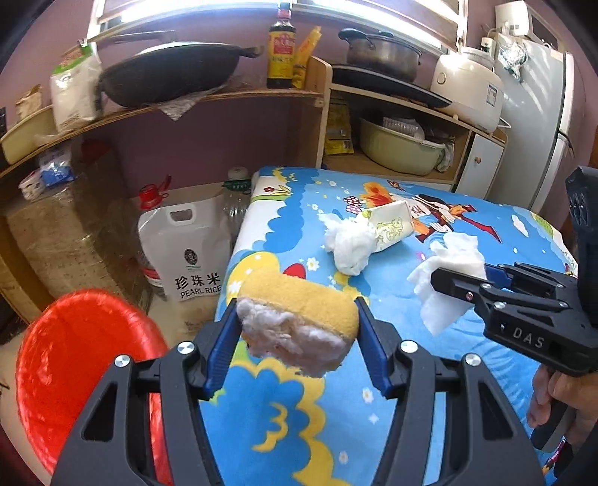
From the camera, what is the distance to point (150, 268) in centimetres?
63.4

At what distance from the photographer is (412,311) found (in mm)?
223

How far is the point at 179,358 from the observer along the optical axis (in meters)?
0.065

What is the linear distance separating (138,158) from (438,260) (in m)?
0.832

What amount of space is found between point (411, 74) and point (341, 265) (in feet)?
1.899

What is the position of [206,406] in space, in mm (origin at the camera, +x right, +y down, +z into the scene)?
(-71, 126, 137)

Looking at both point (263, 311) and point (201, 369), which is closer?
point (201, 369)

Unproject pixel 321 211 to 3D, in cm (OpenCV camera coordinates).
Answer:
(3.7, -5.2, 35.0)

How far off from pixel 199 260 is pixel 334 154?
47.2 centimetres

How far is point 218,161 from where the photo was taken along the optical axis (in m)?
0.701

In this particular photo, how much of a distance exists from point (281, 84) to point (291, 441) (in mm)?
633

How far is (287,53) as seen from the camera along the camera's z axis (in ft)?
1.309

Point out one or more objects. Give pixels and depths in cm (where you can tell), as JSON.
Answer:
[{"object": "wok", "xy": [168, 74], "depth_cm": 27.0}, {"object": "white rice bag", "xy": [191, 254], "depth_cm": 57.9}, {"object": "cardboard box", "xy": [56, 242]}, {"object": "red bin", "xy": [75, 366]}]

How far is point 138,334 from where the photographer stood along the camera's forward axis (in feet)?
0.574

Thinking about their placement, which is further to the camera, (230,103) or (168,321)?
(168,321)

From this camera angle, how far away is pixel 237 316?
10.3 cm

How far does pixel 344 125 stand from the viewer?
601 millimetres

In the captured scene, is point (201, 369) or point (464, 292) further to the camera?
point (464, 292)
